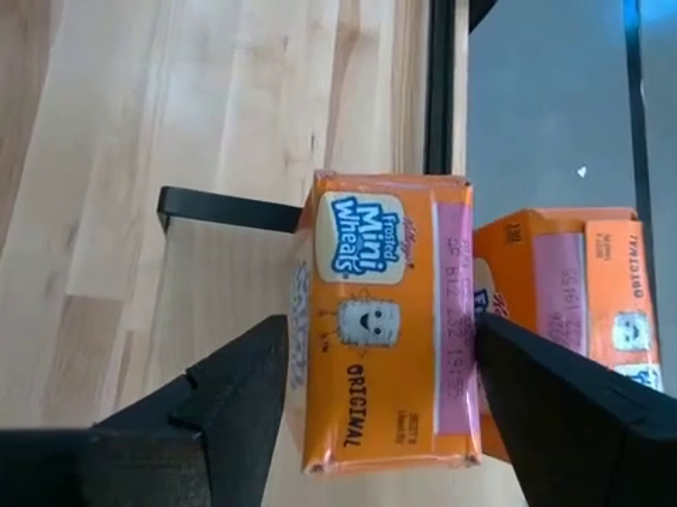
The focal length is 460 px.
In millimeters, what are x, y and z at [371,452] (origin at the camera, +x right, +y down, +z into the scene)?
(7, 43, 98)

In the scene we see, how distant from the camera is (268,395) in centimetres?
8.8

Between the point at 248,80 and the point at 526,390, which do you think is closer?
the point at 526,390

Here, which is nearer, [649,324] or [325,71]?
[649,324]

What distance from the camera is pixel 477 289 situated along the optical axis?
5.86 inches

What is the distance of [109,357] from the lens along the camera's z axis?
1.074 ft

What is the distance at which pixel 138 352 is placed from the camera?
0.333 m

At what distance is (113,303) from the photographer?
0.335 meters

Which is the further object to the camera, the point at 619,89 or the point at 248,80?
the point at 619,89

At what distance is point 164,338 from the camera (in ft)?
0.668

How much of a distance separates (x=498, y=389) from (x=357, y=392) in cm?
2.9

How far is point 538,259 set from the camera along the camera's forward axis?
12.3 cm

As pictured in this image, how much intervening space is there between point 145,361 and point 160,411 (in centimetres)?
30.0

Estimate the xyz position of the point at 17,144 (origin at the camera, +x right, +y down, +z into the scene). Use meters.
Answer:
(-0.235, -0.080, 0.335)

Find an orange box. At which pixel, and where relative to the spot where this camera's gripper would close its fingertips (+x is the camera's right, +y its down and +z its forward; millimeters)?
(387, 331), offset (-1, -1, -7)

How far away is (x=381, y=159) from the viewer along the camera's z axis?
421 millimetres

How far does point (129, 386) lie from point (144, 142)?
186 mm

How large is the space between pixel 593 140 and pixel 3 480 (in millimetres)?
1962
